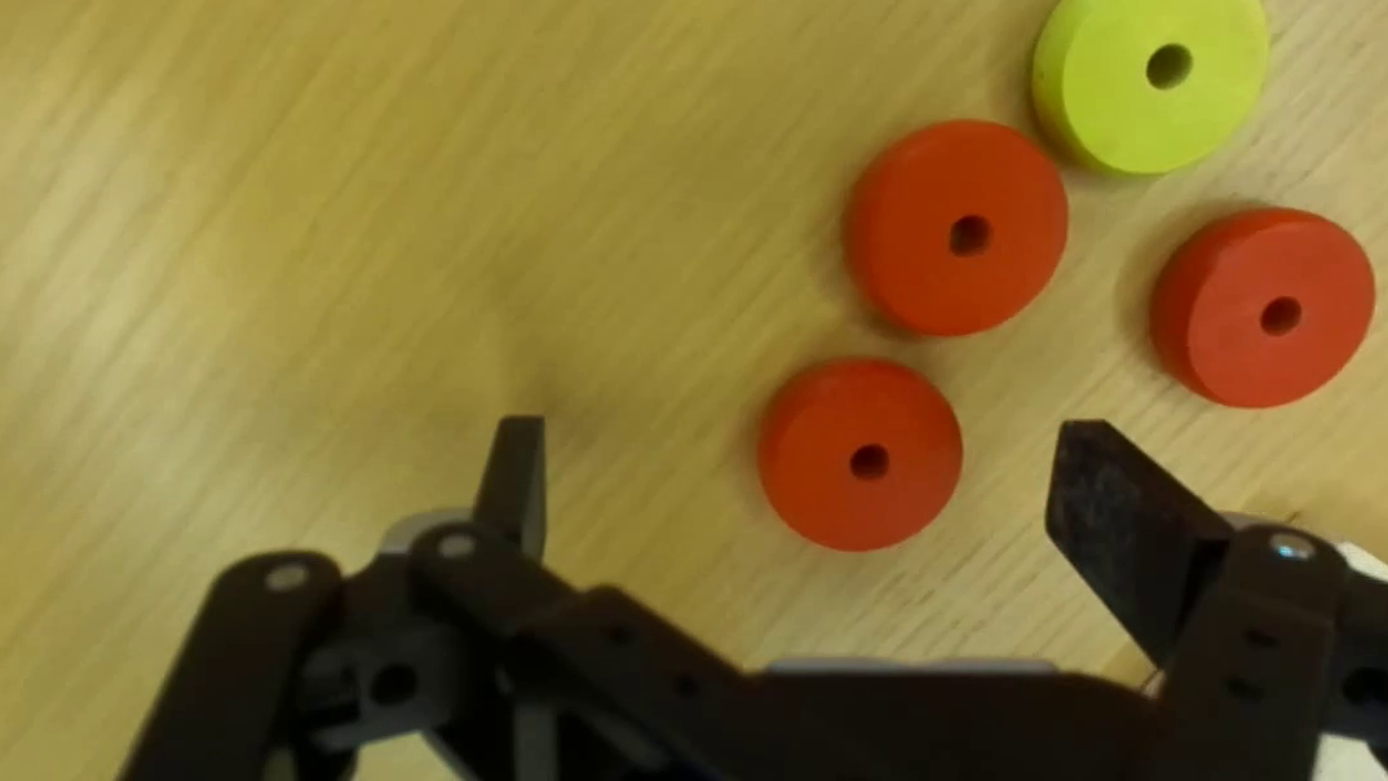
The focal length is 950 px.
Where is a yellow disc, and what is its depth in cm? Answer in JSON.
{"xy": [1150, 61], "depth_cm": 16.0}
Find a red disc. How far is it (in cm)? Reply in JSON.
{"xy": [955, 223], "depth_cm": 16.4}
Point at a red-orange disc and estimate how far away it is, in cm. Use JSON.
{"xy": [862, 440], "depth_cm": 16.8}
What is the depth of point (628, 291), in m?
0.167
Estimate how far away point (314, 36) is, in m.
0.148
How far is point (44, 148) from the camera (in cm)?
14.9
